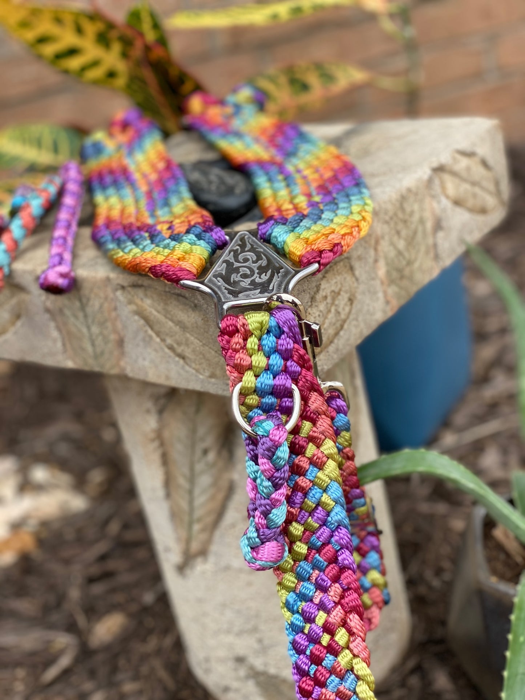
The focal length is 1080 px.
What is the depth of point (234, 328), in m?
0.428
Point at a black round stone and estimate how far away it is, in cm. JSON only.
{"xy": [220, 190], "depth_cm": 52.5}
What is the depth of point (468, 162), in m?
0.546
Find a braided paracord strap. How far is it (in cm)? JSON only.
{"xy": [186, 230], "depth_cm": 47.5}
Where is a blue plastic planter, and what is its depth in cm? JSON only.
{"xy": [419, 362], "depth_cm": 75.8}
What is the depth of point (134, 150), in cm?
58.1
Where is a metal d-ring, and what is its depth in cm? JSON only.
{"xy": [249, 427], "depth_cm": 42.1}
